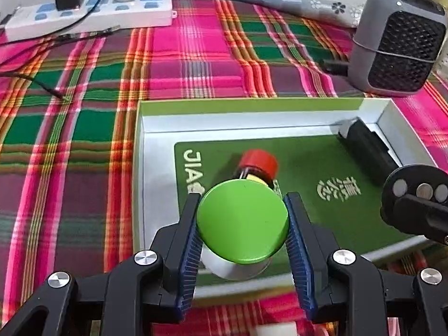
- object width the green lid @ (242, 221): 3.3 centimetres.
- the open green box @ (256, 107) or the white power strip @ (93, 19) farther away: The white power strip.
